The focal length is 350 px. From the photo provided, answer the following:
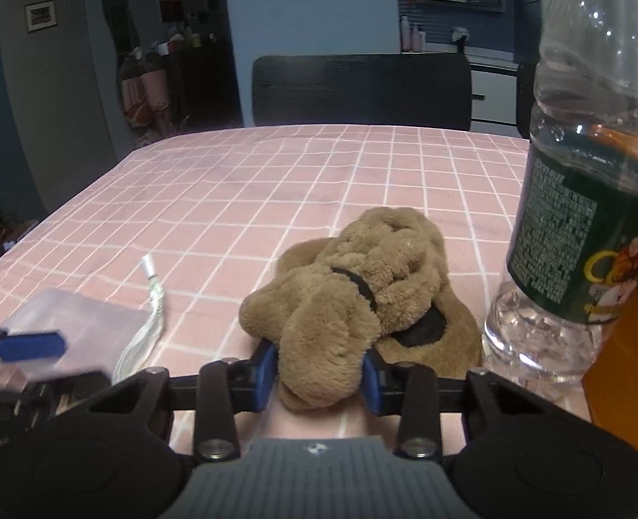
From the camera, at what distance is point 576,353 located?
0.106m

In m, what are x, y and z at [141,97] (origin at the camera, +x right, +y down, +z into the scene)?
(-1.399, -1.283, 2.275)

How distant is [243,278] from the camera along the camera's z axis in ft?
0.771

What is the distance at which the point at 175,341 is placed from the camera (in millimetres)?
191

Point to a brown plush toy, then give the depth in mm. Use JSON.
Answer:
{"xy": [361, 287], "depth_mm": 142}

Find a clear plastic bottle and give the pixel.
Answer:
(592, 185)

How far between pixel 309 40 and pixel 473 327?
1.786 meters

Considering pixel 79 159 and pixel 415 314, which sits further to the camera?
pixel 79 159

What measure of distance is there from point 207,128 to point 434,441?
3.157 metres

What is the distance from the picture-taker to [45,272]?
0.885ft

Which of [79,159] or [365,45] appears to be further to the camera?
[79,159]

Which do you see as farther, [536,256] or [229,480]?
[536,256]

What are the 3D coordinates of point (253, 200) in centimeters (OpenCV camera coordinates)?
(-6.4, -5.7, 33.2)

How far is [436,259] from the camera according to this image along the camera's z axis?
160mm

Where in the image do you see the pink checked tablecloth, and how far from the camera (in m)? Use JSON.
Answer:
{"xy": [278, 195], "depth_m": 0.338}

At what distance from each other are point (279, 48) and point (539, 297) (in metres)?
1.869

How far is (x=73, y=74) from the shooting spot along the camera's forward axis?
1.652m

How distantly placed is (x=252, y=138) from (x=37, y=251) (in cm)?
35.6

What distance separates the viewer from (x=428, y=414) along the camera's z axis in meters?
0.075

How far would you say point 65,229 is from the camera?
13.48 inches
